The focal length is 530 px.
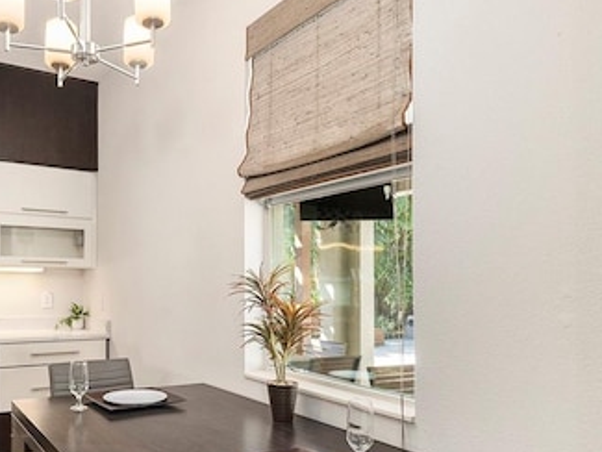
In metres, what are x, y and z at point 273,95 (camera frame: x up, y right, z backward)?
(0.53, -0.13, -2.26)

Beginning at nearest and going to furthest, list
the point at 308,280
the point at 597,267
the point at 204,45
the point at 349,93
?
1. the point at 597,267
2. the point at 349,93
3. the point at 308,280
4. the point at 204,45

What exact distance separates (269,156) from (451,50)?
0.81 meters

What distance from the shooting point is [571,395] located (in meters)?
1.32

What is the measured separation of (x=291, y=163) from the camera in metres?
2.10

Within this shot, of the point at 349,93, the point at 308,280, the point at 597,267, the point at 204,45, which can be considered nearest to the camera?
the point at 597,267

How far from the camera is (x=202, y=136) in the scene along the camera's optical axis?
2.69 metres

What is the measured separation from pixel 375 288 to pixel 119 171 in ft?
7.49

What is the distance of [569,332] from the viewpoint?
1.34 meters

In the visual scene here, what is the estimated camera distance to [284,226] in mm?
2410

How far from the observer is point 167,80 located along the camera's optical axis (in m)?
3.02

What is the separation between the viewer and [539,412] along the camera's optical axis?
53.7 inches

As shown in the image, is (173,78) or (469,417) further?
(173,78)

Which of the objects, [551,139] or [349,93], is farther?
[349,93]

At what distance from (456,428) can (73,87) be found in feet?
11.7

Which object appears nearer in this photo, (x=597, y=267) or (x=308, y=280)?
(x=597, y=267)

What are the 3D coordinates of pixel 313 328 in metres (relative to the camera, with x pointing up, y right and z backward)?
(-0.38, 0.04, -1.98)

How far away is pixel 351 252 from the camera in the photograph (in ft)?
6.97

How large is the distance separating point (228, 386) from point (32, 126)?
8.34 ft

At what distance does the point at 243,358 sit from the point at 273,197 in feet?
2.35

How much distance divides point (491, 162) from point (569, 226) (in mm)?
270

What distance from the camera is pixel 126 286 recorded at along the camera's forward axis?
3.40 m

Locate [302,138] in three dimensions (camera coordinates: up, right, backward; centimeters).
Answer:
(33, -1, -209)
